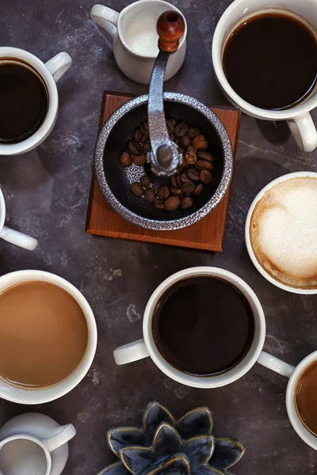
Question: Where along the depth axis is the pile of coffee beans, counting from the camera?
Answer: About 636 mm.

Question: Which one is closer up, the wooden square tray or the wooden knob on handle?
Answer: The wooden knob on handle.

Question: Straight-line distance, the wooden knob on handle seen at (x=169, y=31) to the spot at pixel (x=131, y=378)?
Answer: About 310 mm.

